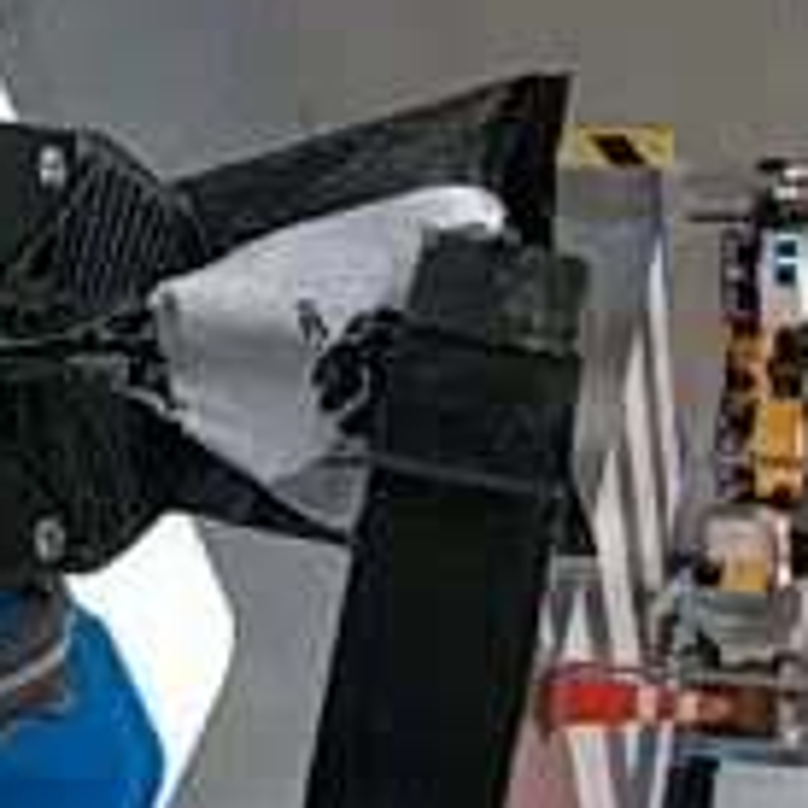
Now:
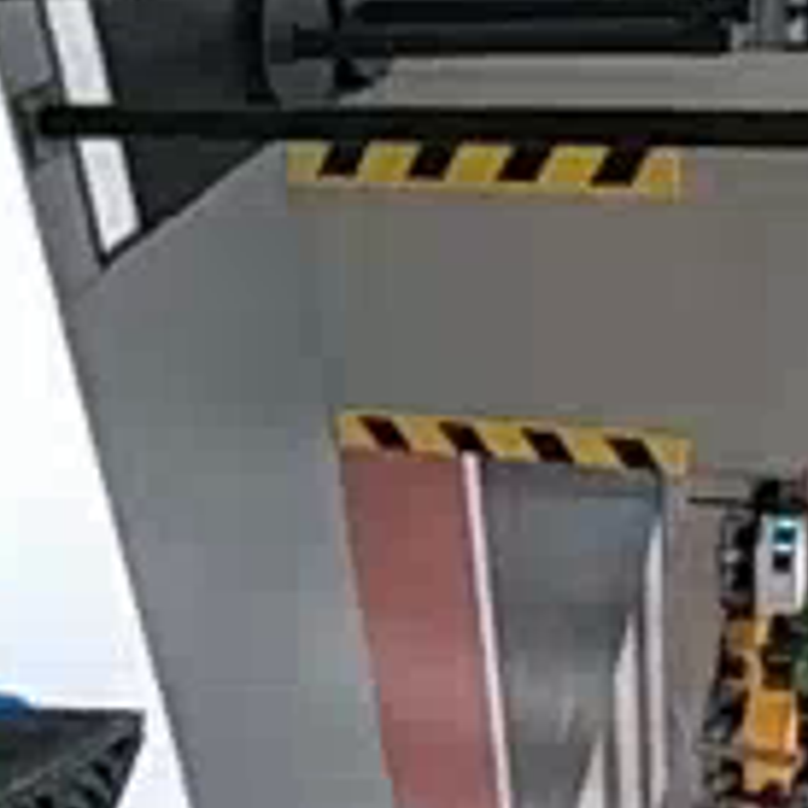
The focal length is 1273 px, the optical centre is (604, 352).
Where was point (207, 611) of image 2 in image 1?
hidden
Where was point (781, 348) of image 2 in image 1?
[764, 30]
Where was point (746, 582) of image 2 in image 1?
[750, 298]
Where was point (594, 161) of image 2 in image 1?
out of view
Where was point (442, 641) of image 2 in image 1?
hidden
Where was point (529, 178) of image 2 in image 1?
out of view
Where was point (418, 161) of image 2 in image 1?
out of view
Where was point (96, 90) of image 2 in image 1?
out of view
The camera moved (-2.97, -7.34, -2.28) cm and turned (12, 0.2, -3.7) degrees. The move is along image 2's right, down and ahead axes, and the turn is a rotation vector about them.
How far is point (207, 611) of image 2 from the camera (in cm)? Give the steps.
In image 1: hidden, so can't triangulate
Estimated depth ≈ 232.1 cm
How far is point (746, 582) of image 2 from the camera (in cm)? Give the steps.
In image 1: (750, 298)
Lens distortion: small
Without the rotation = (750, 298) rotated by (-12, -0.2, 3.7) degrees = (742, 576)
Shift in y = 576 − 582 = -6 px, too small to triangulate
Estimated depth ≈ 1070.7 cm
